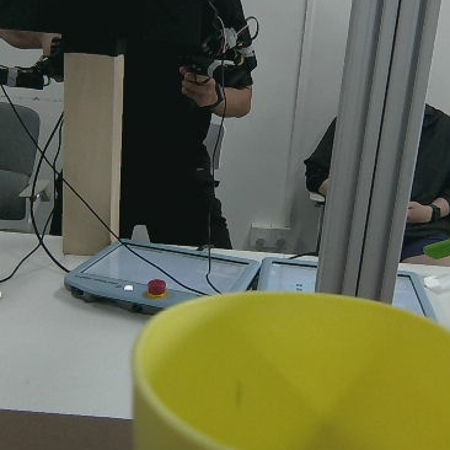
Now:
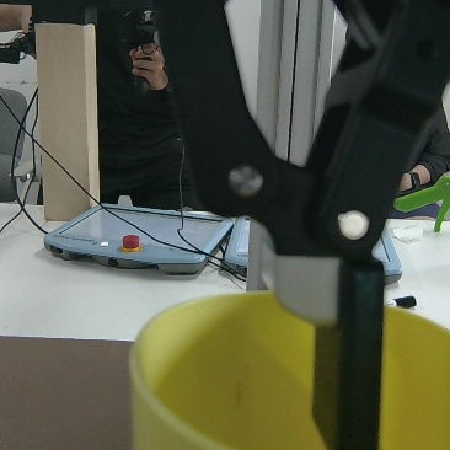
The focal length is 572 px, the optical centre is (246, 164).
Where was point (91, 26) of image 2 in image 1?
[121, 57]
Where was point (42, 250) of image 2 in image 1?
[61, 289]
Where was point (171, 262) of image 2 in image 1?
hidden
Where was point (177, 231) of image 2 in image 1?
[205, 276]
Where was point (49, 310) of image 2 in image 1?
[72, 363]
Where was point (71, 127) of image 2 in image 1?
[96, 160]
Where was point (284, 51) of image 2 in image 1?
[365, 127]
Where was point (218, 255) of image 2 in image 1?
hidden
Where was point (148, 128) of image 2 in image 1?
[168, 157]
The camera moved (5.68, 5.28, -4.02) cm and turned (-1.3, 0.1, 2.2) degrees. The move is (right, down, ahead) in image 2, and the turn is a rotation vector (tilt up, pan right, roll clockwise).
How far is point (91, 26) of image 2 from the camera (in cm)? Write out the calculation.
Match in image 1: (121, 57)
Lens distortion: small
Without the rotation = (121, 57) rotated by (1.3, -0.1, -2.2) degrees = (115, 48)
Parallax in x = 115 − 91 = 24 px
Pixels from centre = 115 − 246 = -131 px
Depth = (focal length × move right − pixels from centre × move ahead) ÷ parallax = (572 × 5.68 − (-131) × (-4.02)) ÷ 24 = (3248.96 − 526.62) ÷ 24 = 2722.34 ÷ 24 = 113.4 cm
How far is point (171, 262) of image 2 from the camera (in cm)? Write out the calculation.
Match in image 1: hidden, so can't triangulate
Depth by eye ≈ 94.5 cm
